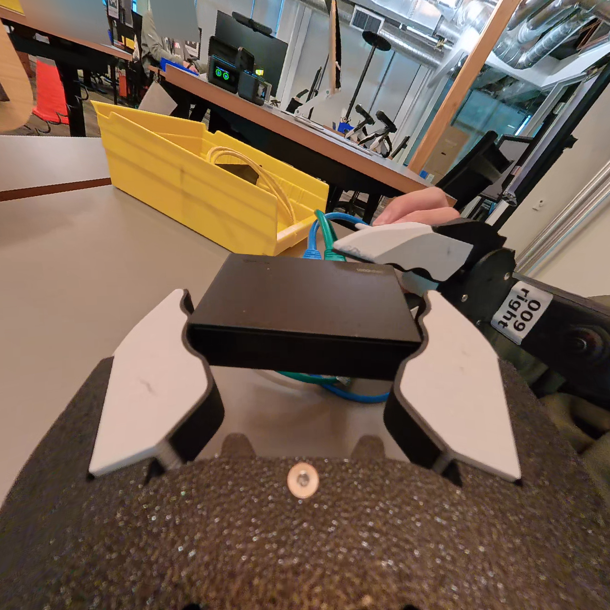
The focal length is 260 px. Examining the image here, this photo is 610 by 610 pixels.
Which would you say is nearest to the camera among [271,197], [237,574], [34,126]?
[237,574]

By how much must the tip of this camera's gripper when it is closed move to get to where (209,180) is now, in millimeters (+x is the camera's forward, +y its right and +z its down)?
(173, -117, -143)

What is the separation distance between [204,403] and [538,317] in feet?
0.68

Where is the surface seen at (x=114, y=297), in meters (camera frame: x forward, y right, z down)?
(0.233, -0.174, -0.007)

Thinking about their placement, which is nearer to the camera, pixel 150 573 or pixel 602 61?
pixel 150 573

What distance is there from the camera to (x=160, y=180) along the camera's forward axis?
0.35m

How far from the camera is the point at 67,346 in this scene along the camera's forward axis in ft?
0.61

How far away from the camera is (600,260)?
98.25 inches

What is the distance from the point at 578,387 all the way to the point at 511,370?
0.378ft

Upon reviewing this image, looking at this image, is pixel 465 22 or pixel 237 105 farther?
pixel 465 22

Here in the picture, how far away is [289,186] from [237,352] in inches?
17.83

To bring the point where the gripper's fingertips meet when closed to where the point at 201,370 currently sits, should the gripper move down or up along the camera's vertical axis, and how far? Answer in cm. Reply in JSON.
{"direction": "down", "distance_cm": 3.0}

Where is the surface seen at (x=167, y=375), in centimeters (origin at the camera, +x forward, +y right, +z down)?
(7.5, -4.0, 2.1)

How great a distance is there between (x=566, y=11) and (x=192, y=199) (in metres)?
4.52

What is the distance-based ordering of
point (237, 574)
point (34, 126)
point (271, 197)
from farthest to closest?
point (34, 126) > point (271, 197) > point (237, 574)

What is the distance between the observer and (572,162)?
2.91 m

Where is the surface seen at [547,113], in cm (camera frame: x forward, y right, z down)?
(346.4, 328.8, -259.5)

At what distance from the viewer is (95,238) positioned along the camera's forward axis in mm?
286

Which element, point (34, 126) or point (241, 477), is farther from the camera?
point (34, 126)

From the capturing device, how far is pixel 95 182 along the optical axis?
15.00 inches

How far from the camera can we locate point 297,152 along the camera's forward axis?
63.6 centimetres

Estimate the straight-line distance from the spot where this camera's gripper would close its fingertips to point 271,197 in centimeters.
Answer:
19.4

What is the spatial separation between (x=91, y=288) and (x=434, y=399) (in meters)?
0.28

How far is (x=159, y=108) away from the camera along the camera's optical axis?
2680 mm

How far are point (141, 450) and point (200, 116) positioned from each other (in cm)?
405.2

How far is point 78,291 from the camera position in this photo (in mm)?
225

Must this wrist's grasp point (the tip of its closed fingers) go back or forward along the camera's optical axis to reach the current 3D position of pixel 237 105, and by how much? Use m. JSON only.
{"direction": "forward", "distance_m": 0.448}
